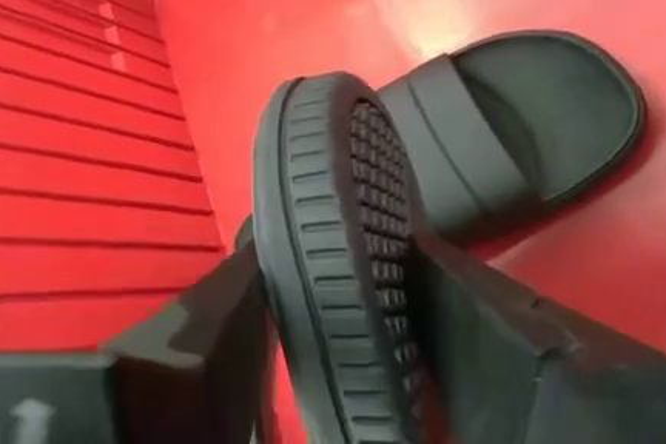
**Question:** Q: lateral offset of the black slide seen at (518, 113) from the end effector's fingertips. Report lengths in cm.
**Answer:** Roughly 9.5 cm to the right for the black slide seen at (518, 113).

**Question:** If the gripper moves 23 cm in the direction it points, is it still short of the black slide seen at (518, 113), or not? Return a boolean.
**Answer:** false

